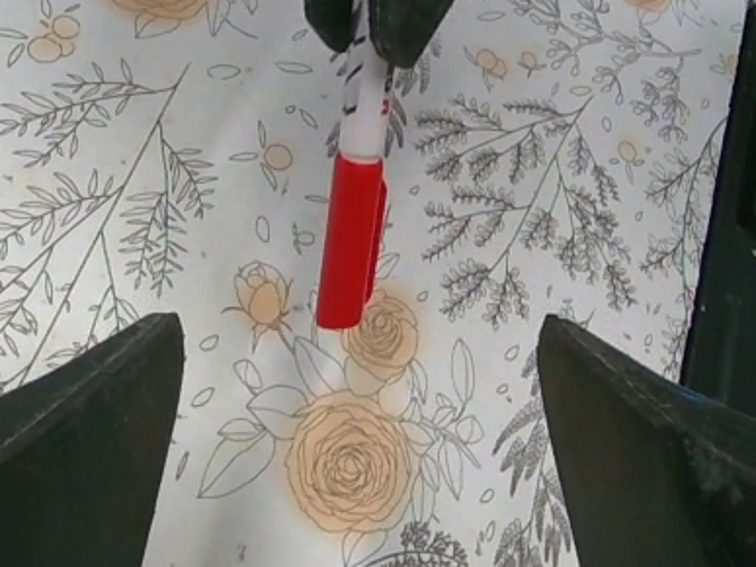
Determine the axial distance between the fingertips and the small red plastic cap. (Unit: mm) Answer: 33 mm in the pointing direction.
